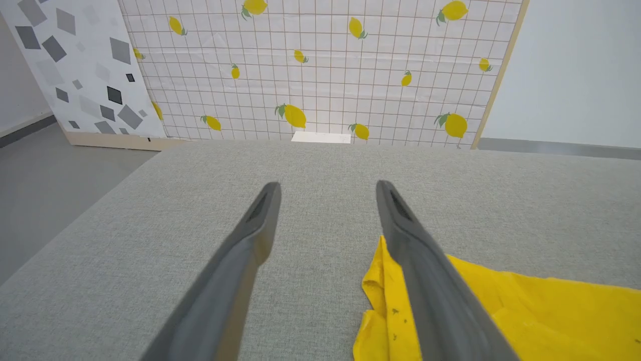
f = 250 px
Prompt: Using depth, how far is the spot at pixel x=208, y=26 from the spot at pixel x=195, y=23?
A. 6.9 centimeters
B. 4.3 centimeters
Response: B

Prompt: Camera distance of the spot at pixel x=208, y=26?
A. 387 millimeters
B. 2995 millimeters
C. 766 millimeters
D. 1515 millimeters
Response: C

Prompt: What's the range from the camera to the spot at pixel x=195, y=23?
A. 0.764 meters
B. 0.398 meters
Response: A

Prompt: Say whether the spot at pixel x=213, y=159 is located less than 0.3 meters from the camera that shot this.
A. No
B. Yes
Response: A

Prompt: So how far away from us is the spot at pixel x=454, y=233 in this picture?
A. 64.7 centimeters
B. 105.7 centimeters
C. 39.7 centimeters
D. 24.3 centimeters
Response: D

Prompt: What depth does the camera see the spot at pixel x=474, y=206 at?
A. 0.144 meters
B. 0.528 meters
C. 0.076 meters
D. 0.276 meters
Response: D

